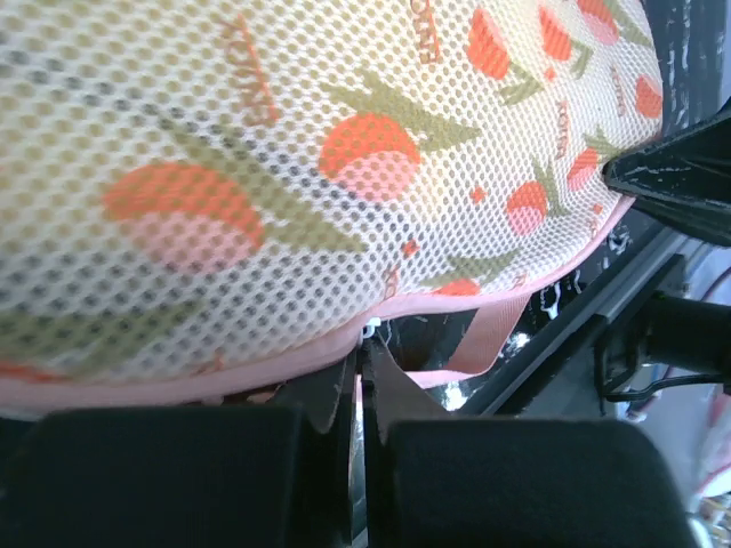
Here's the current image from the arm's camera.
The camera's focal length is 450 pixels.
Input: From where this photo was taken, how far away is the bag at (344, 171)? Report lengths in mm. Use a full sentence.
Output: The range from the camera to the bag at (344, 171) is 100 millimeters.
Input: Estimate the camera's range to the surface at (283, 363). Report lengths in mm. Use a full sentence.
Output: The camera is separated from the surface at (283, 363) by 94 millimeters.
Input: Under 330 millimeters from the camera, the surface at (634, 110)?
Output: yes
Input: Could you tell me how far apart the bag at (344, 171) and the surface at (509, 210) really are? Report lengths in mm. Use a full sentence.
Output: The Euclidean distance from the bag at (344, 171) to the surface at (509, 210) measures 74 millimeters.
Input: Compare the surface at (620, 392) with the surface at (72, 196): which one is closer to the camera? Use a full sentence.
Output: Of the surface at (620, 392) and the surface at (72, 196), the camera is closer to the surface at (72, 196).
